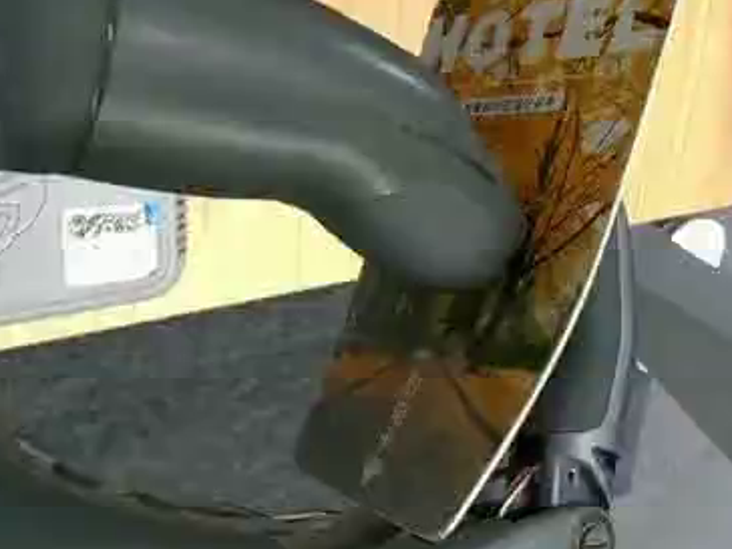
Find the depth of the spot at (101, 238).

26.0 centimeters.

Compute the depth of the spot at (115, 214) in camera coordinates.

26.0 centimeters.

what depth is the spot at (125, 373) at

117.9 centimeters.

How long would a straight line from the spot at (131, 270) to the spot at (33, 409) be?

93.7 centimeters.

